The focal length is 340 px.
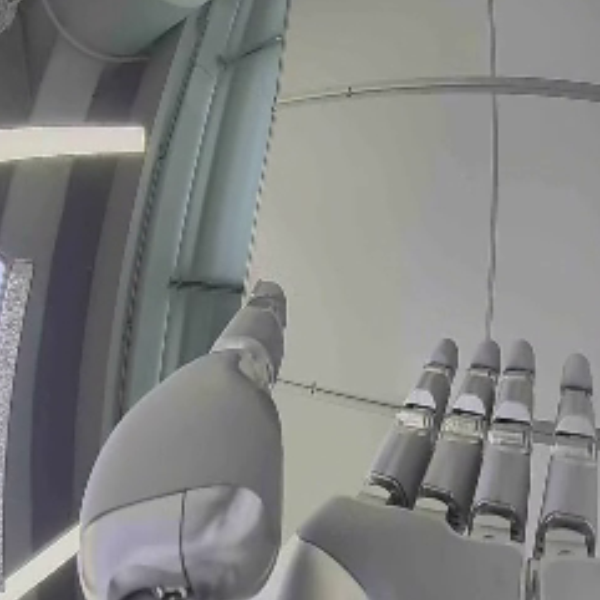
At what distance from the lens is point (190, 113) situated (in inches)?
77.78

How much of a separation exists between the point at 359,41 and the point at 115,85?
1488mm

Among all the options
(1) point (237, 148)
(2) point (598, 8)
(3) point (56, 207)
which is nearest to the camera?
(2) point (598, 8)

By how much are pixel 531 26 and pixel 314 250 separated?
3.349 ft

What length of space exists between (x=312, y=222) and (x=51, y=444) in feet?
4.982

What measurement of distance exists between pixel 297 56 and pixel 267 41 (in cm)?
74.0

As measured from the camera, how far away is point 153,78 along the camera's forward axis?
71.06 inches

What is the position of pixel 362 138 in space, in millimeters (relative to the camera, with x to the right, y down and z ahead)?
(214, -464, 1144)

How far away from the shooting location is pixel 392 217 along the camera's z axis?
41.22 inches

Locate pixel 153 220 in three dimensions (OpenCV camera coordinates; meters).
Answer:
(-0.815, -0.350, 1.782)

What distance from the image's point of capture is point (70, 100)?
5.216 feet

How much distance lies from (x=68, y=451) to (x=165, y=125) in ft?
5.012

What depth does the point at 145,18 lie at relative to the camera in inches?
59.19

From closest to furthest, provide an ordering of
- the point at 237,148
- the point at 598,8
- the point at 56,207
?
the point at 598,8, the point at 56,207, the point at 237,148

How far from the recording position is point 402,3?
1110mm

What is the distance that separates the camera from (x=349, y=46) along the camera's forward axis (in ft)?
3.989

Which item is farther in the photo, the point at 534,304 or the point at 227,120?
the point at 227,120

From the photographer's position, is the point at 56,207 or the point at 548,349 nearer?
the point at 548,349

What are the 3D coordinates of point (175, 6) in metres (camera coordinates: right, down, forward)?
(-0.678, -1.207, 1.472)

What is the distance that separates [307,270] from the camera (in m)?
1.163

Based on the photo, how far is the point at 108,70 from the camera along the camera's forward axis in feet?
5.764

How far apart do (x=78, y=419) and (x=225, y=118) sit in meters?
1.595

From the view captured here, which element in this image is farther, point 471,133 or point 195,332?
point 195,332
